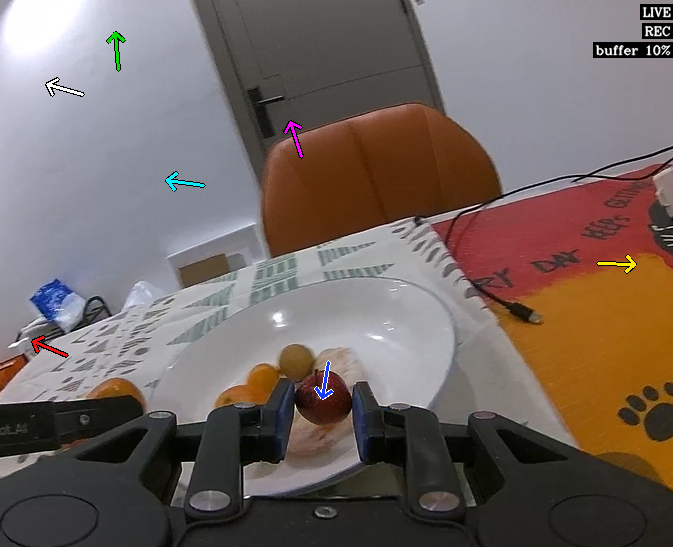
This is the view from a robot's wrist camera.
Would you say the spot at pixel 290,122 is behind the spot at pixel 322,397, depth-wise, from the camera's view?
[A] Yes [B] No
A
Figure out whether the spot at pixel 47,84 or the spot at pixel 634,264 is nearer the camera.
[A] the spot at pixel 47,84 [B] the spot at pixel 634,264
B
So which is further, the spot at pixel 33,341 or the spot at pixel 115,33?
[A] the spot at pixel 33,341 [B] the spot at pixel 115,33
A
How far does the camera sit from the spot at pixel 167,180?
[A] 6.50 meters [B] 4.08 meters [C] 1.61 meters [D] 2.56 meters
C
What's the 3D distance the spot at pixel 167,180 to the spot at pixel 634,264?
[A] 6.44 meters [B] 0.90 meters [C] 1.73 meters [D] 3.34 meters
C
